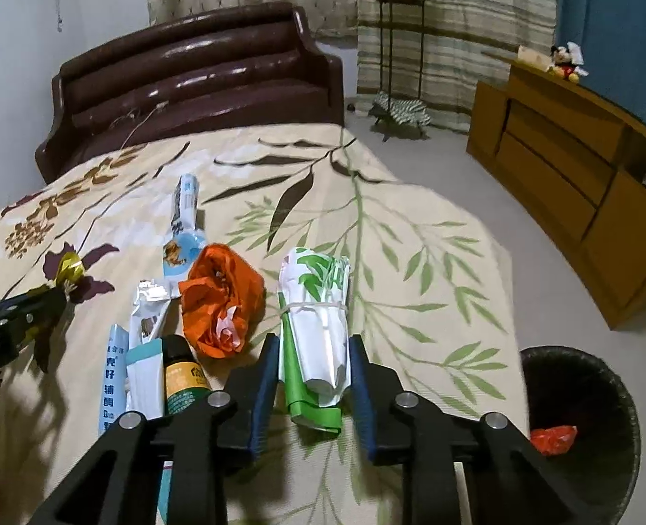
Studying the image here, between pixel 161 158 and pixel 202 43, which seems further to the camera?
pixel 202 43

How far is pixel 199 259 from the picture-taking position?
0.143m

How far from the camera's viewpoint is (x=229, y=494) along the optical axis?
3.61 inches

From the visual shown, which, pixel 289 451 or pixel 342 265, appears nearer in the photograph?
pixel 289 451

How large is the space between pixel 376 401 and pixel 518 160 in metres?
1.555

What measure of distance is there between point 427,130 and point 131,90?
2103mm

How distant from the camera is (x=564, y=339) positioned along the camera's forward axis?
0.730 meters

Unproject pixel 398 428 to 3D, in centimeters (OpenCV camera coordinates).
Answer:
(2.0, 4.4, 6.8)

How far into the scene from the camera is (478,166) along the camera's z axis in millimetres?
1529

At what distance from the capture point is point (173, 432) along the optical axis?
0.209 feet

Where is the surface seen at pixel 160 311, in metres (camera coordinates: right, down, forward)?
(-0.088, 0.027, 0.144)

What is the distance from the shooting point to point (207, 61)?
1.587 m

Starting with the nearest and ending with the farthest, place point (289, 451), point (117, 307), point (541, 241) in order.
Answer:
point (289, 451) → point (117, 307) → point (541, 241)

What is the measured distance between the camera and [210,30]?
4.887 feet

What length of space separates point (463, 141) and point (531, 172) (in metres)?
0.815

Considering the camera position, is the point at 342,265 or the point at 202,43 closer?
the point at 342,265

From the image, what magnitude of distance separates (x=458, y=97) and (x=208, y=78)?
1.688m

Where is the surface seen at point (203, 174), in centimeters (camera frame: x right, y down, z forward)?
(-13.2, -9.9, 30.3)

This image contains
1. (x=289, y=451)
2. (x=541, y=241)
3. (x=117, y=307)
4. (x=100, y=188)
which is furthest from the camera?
(x=541, y=241)

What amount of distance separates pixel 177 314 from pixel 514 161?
1582mm

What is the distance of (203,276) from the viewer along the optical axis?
5.63 inches

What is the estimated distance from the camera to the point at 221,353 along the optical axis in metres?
0.122

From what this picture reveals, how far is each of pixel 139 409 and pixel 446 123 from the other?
2.281 meters
